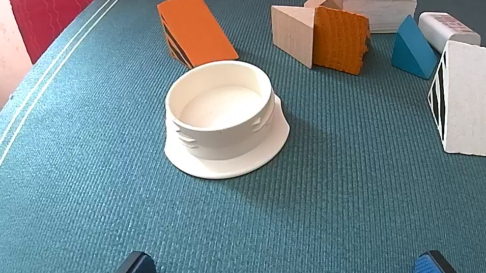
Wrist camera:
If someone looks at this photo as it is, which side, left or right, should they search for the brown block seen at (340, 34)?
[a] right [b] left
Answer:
a
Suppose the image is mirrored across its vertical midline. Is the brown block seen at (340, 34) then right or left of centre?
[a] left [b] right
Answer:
a
